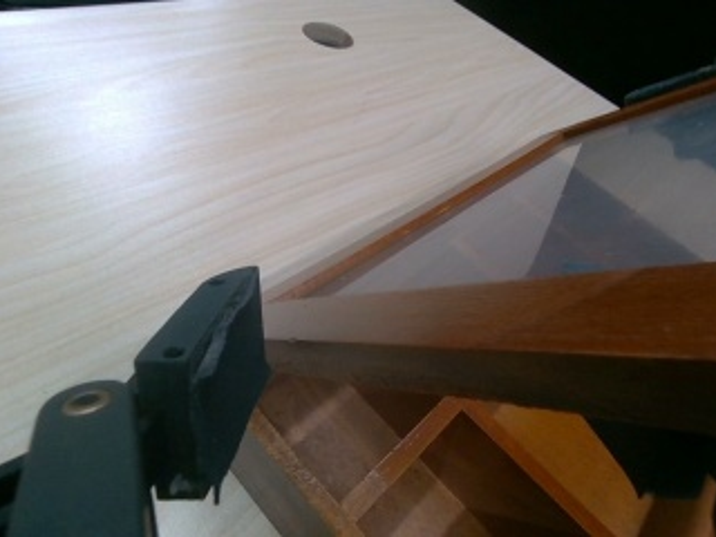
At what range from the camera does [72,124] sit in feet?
0.958

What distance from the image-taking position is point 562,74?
55.2cm

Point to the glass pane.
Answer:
[661,191]

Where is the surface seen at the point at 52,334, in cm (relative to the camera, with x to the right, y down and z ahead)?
(-13.0, 2.8, 20.6)

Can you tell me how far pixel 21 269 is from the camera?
0.728ft

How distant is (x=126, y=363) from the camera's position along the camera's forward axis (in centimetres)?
20.7

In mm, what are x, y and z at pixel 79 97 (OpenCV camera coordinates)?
(-179, -110, 309)

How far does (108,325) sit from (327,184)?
6.25 inches

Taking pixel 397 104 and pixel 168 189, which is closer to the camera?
pixel 168 189

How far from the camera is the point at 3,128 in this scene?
27.6cm

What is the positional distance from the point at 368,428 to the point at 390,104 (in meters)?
0.284

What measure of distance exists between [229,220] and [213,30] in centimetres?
22.6

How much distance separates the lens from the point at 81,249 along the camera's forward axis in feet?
0.778

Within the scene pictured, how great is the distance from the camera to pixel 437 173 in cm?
35.9

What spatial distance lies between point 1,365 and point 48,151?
0.447 feet

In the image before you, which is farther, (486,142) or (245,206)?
(486,142)

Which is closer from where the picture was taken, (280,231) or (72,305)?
(72,305)

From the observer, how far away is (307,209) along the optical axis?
0.298m
